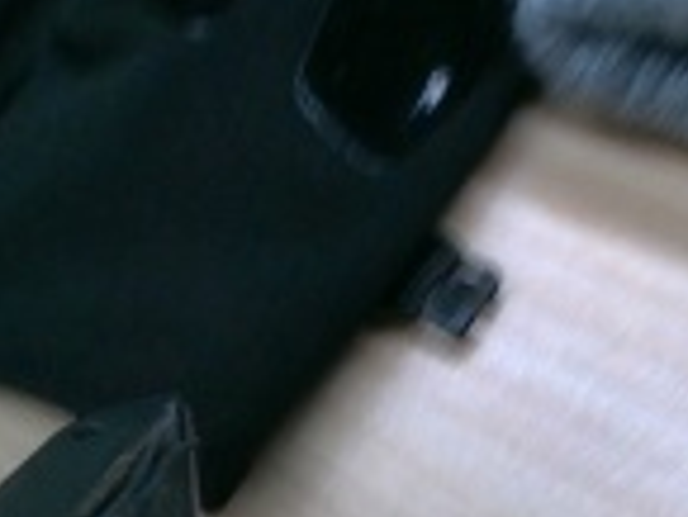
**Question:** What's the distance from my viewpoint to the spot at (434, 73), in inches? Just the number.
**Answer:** 5.5

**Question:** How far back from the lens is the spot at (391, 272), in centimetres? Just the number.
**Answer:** 13.1

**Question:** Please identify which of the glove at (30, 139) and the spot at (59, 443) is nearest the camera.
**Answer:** spot at (59, 443)

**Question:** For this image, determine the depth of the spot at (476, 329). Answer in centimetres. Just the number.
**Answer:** 13.1

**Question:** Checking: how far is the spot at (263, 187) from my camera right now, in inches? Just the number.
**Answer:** 5.1

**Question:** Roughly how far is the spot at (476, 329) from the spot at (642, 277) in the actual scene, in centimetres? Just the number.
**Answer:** 2.3

